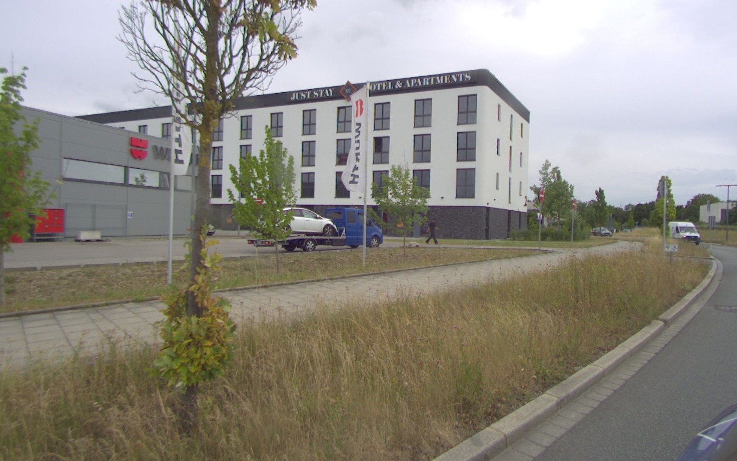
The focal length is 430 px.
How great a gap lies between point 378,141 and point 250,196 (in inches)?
1259

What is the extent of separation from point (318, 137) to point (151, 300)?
1506 inches

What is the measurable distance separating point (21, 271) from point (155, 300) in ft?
28.7

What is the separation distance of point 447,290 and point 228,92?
605cm

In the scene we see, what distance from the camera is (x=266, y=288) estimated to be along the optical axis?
8008 millimetres

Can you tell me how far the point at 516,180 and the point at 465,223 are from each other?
39.0ft

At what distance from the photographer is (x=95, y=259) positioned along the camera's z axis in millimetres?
15767

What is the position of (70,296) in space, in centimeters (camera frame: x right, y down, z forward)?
(-468, 99, 672)

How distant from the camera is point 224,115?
10.1 ft

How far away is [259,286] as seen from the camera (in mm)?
8165

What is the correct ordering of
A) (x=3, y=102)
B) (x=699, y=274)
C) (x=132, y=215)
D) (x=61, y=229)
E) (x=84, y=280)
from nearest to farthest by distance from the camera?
(x=3, y=102) → (x=699, y=274) → (x=84, y=280) → (x=61, y=229) → (x=132, y=215)

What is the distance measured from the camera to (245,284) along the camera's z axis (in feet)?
27.2

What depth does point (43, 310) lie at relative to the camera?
19.2 feet

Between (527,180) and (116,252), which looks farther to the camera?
(527,180)

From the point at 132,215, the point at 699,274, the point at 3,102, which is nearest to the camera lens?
the point at 3,102

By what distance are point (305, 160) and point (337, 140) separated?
422cm

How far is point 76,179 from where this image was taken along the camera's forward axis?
24243 millimetres

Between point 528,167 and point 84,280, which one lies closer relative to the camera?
point 84,280

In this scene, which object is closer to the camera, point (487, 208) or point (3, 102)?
point (3, 102)

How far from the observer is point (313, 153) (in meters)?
44.3

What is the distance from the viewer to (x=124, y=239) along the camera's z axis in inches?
975

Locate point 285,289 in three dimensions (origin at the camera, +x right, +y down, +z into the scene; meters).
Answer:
(-1.58, 1.06, 8.07)

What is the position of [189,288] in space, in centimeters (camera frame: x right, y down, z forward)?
(-316, 99, 758)
